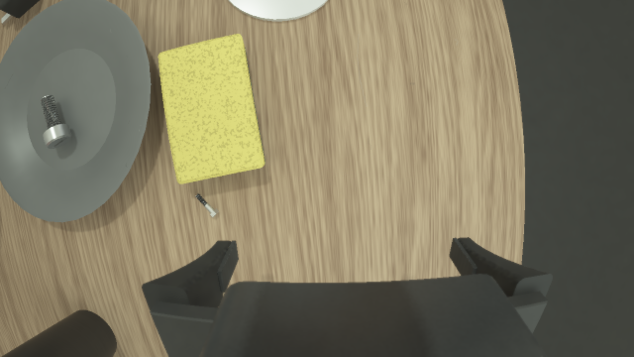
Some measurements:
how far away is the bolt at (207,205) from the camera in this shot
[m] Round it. 0.21 metres.
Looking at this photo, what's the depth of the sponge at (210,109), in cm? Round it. 18 centimetres.
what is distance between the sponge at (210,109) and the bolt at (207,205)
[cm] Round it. 7 centimetres.
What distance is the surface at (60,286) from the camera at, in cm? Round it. 20 centimetres.
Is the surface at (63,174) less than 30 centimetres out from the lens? Yes.
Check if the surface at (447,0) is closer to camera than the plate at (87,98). No.
